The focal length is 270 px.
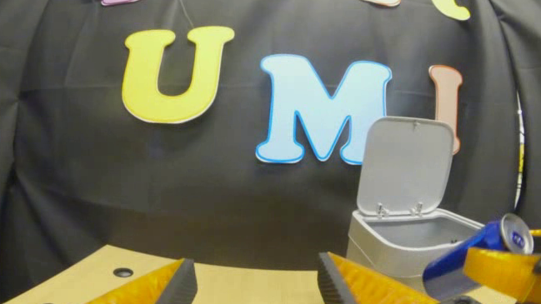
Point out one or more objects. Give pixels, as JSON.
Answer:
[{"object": "blue cylinder", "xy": [454, 265]}]

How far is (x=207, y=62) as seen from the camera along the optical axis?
716mm

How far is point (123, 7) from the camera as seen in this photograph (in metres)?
0.705

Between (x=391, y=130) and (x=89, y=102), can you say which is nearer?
(x=391, y=130)

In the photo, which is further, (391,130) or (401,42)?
(401,42)

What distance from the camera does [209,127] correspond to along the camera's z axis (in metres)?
0.722

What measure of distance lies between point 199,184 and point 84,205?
0.426 m

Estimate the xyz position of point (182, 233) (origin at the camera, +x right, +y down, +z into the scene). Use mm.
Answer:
(-261, 281, 735)

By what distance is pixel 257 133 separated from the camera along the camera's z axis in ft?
2.392

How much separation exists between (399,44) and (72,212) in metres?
1.270

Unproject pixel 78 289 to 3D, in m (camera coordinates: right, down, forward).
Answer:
(-0.452, 0.388, 0.437)

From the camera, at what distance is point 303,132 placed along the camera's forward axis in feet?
2.381

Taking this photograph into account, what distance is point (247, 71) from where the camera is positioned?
72.4 centimetres

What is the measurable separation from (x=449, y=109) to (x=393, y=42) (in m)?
0.307

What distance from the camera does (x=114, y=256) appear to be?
0.666 m

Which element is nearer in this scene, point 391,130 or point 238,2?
point 391,130

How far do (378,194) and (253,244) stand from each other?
416 mm

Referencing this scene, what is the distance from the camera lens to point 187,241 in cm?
73.8
